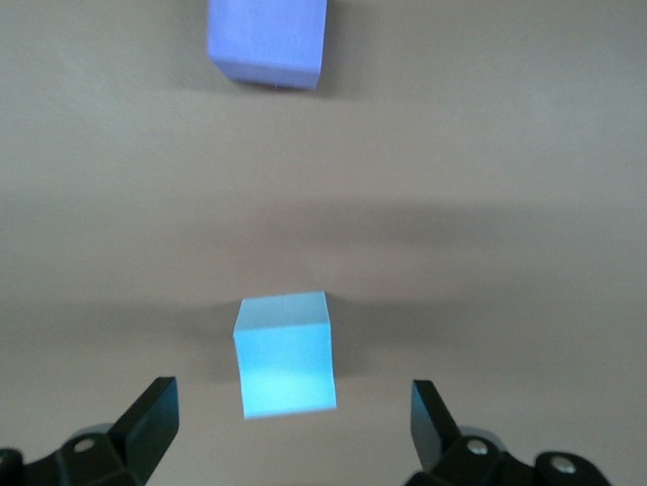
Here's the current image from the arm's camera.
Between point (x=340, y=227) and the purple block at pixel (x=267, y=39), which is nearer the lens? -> The purple block at pixel (x=267, y=39).
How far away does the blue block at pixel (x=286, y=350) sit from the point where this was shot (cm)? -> 24.6 cm.
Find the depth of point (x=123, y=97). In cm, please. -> 26.1 cm.
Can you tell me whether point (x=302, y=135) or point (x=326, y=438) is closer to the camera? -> Point (x=302, y=135).
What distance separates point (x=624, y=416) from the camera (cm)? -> 35.3 cm.
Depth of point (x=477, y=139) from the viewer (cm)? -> 28.7 cm.
